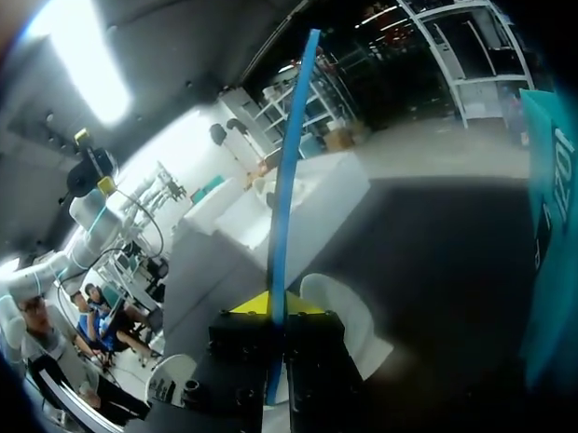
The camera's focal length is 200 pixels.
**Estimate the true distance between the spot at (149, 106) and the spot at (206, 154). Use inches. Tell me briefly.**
The distance separating the spot at (149, 106) and the spot at (206, 154) is roughly 75.4 inches.

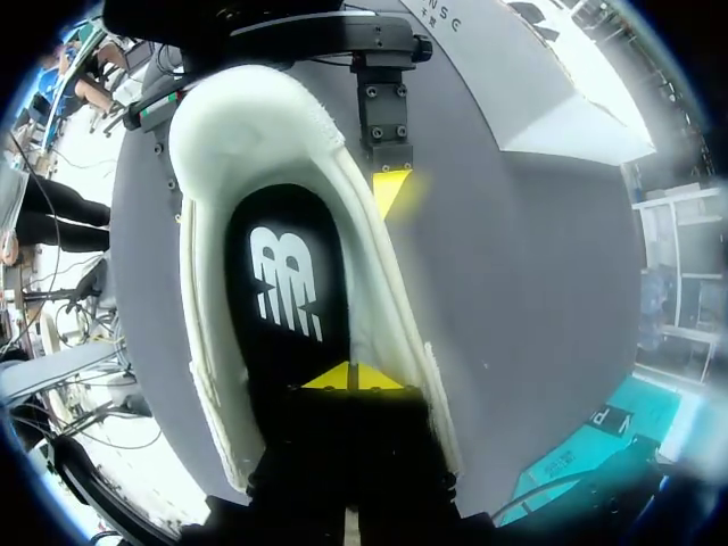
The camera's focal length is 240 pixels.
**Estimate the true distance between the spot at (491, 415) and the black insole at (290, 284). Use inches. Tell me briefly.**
The distance separating the spot at (491, 415) and the black insole at (290, 284) is roughly 7.9 inches.

